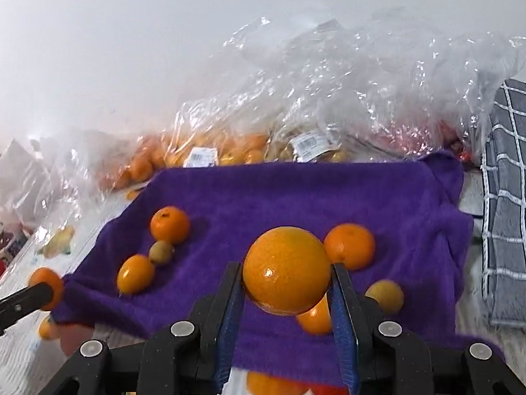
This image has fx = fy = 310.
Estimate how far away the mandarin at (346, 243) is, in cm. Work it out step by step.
Physical size ≈ 4.2 cm
Edges: (325, 236), (374, 254)
Apparent size = sqrt((374 - 325)^2 + (254 - 236)^2) = 52 px
Distance from the camera = focal length * physical size / apparent size = 310 * 4.2 / 52 = 25.0 cm
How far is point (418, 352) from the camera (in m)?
0.07
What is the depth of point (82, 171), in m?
0.40
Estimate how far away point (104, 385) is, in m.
0.05
